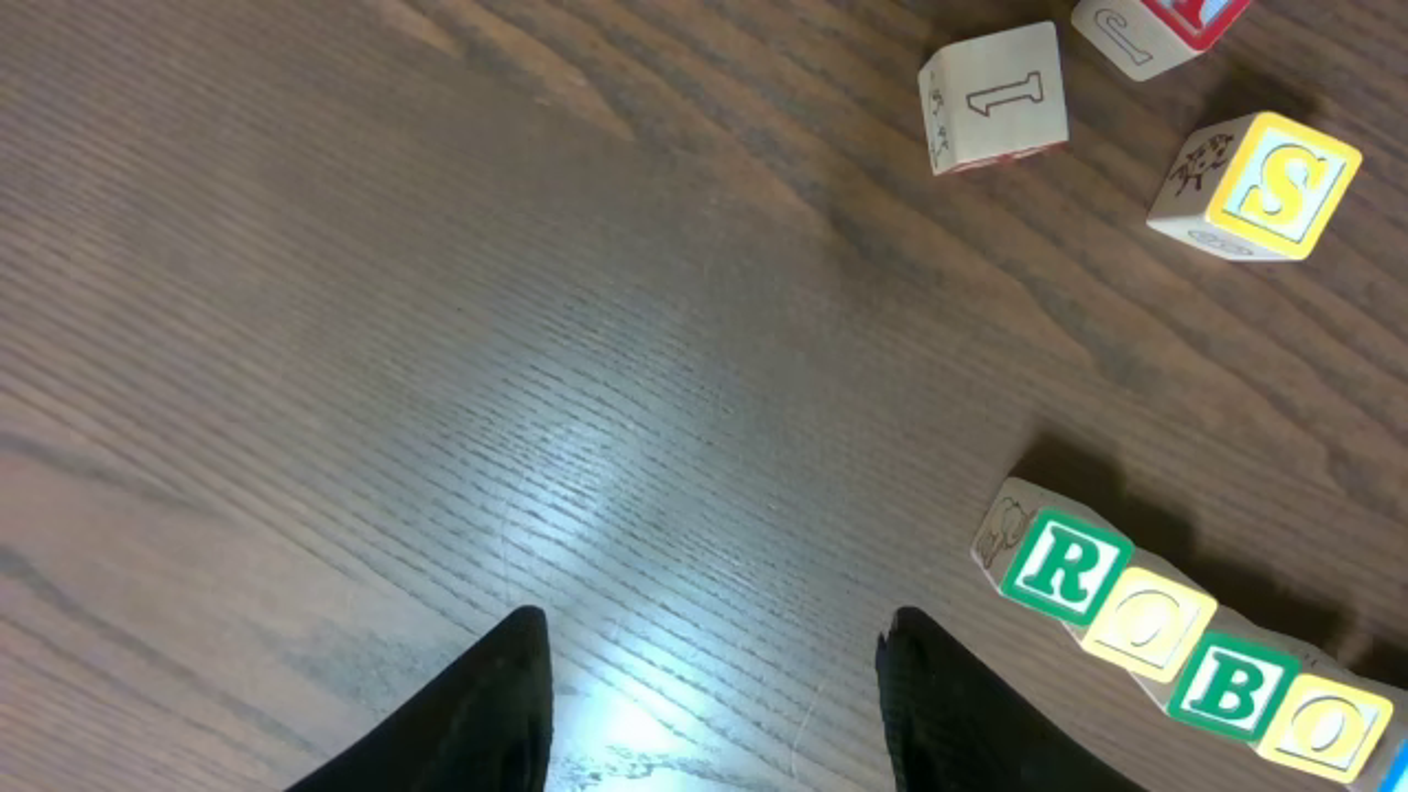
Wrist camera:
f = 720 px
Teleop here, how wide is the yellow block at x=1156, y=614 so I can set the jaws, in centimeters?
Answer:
2.9 cm
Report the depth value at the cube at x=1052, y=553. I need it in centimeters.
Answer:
20.4 cm
